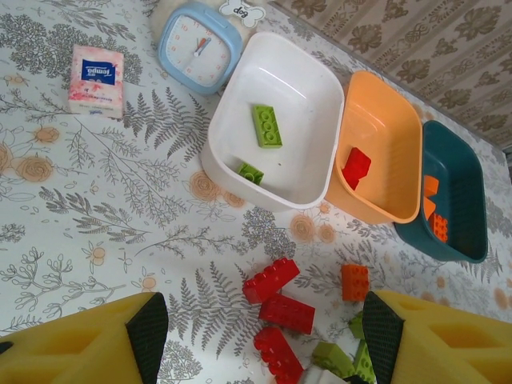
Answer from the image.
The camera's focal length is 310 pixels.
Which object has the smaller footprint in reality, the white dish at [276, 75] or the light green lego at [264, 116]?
The light green lego
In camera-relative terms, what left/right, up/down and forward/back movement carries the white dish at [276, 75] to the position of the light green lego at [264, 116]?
Left by 19 millimeters, then down by 73 millimeters, then back by 38 millimeters
